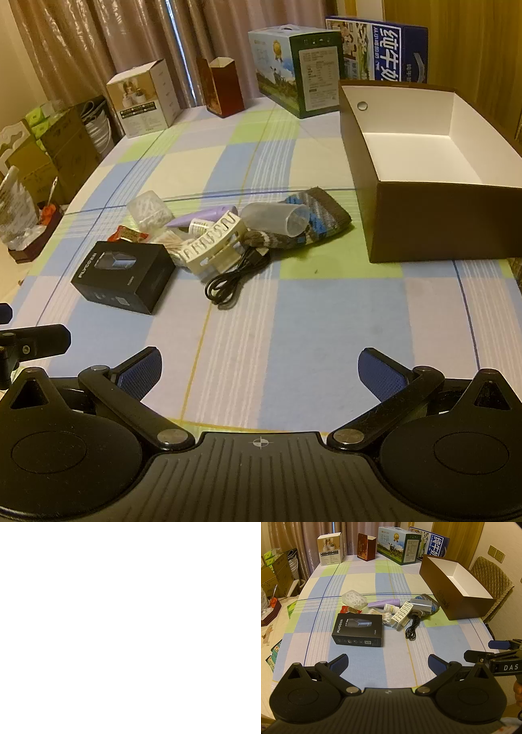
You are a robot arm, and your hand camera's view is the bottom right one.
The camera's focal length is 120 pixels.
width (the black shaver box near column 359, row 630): 8.5 centimeters
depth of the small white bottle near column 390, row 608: 38.2 centimeters
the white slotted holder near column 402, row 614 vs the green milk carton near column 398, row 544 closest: The white slotted holder
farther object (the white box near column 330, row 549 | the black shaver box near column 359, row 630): The white box
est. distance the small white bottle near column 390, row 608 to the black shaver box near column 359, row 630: 13.6 centimeters
